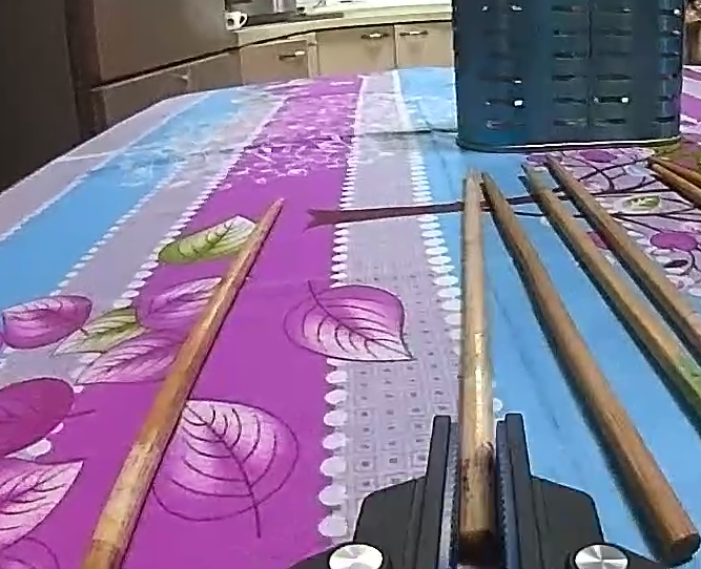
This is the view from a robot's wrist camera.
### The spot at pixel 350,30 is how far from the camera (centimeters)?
That's 308.7 cm.

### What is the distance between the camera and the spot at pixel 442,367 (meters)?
About 0.168 m from the camera.

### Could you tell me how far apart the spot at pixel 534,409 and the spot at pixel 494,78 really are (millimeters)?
Approximately 255 mm.

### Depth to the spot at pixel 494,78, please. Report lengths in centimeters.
Close to 35.0 cm.

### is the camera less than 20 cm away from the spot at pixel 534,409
Yes

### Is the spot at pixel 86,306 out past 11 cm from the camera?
Yes

